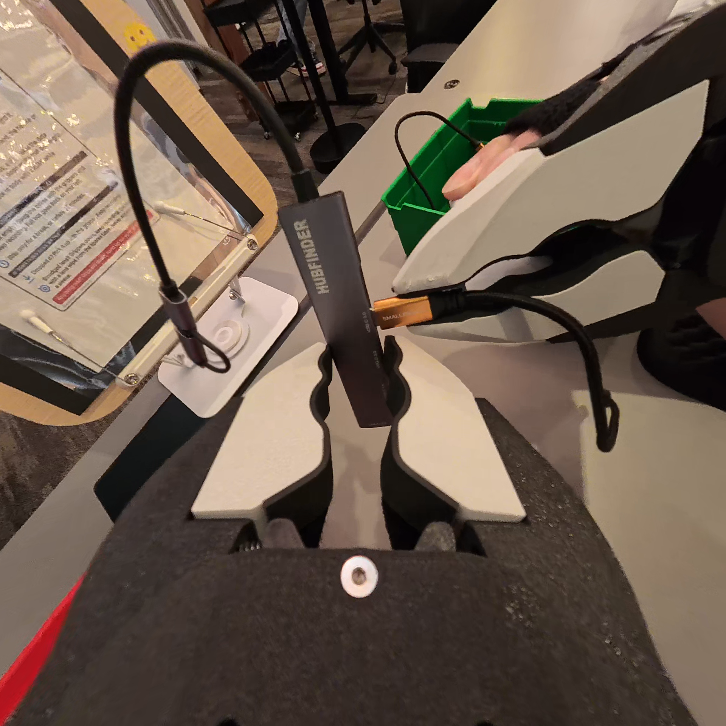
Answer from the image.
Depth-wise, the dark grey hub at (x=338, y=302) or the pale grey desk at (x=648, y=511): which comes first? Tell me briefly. The dark grey hub sits closer.
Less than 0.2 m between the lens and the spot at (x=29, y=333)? no
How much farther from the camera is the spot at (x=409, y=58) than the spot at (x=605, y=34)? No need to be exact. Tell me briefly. Approximately 0.33 m.
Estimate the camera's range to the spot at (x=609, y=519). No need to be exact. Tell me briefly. Roughly 0.26 m from the viewpoint.
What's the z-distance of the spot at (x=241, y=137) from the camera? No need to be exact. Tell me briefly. Its depth is about 2.51 m.
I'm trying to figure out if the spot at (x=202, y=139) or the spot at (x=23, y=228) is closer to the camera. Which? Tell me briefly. The spot at (x=23, y=228) is the nearer one.
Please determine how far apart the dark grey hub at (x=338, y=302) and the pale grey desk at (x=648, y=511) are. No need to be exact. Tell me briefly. They're about 0.33 m apart.
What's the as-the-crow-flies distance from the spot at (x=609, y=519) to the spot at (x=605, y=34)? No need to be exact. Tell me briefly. ~0.91 m
